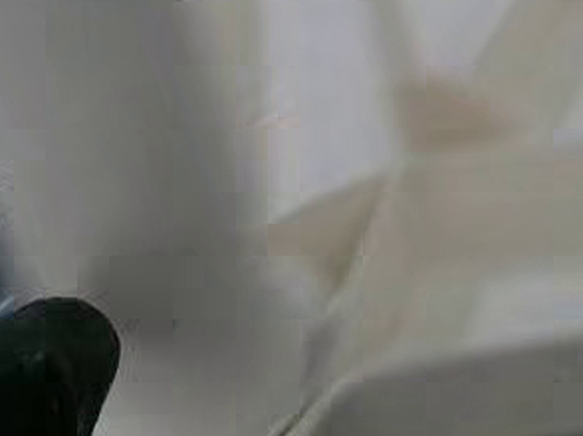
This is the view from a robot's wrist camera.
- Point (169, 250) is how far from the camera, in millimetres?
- 110 millimetres
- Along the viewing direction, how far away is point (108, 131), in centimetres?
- 10 centimetres
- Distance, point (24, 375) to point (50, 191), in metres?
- 0.03 metres
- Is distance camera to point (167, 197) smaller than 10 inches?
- Yes
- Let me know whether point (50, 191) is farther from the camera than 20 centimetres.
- No
